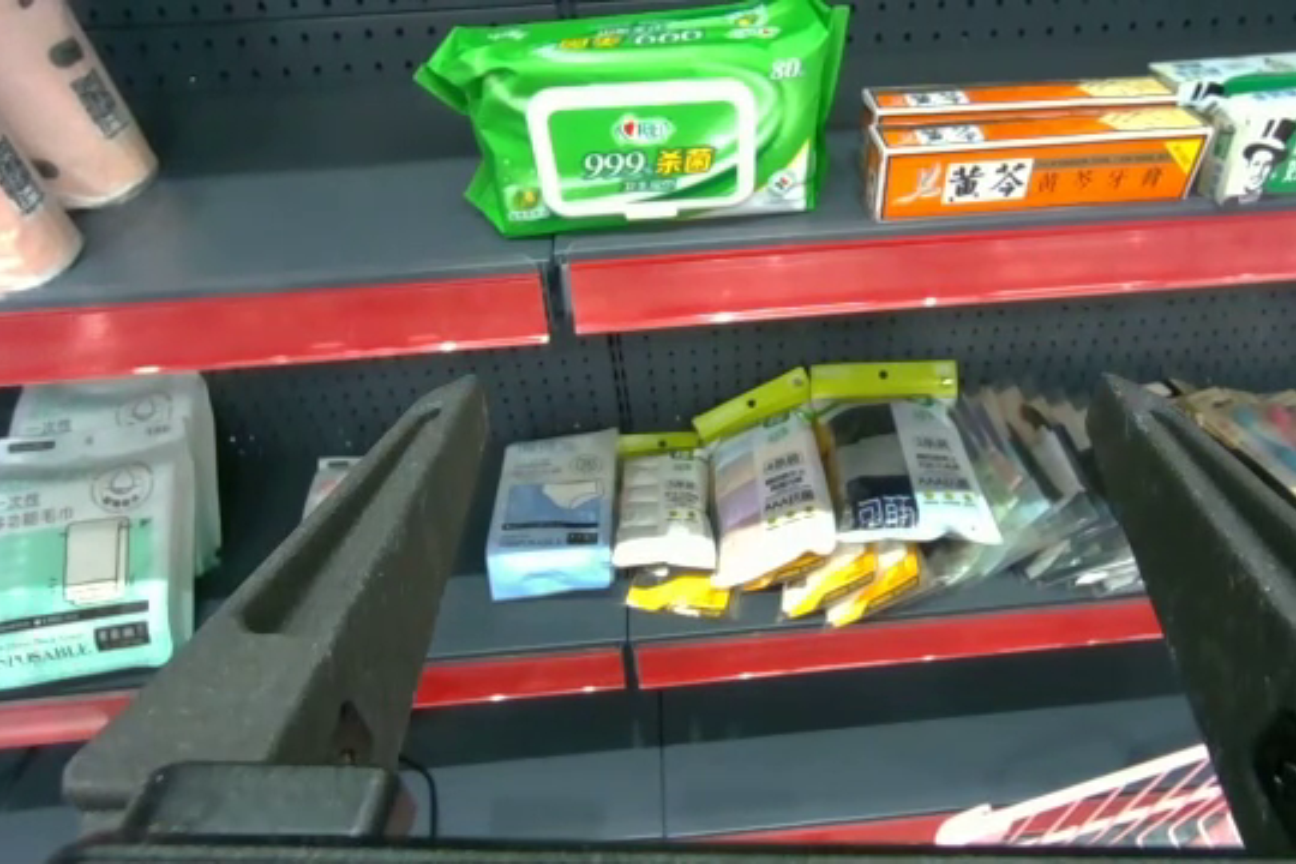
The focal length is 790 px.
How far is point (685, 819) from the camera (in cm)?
99.6
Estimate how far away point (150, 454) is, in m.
0.77
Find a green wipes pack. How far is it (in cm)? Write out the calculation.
Position in the image: (639, 116)
Edges: (474, 133), (828, 102)
Apparent size = sqrt((828 - 474)**2 + (133 - 102)**2) = 355 px
Real size ~ 18.8 cm
Distance = focal length * real size / apparent size = 790 * 18.8 / 355 = 41.8 cm
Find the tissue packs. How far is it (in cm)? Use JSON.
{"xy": [30, 145], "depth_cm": 47.5}
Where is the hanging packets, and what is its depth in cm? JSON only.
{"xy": [774, 493], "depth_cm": 77.5}
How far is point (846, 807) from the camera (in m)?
1.02
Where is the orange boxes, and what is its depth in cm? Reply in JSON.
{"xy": [1038, 164], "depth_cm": 44.4}
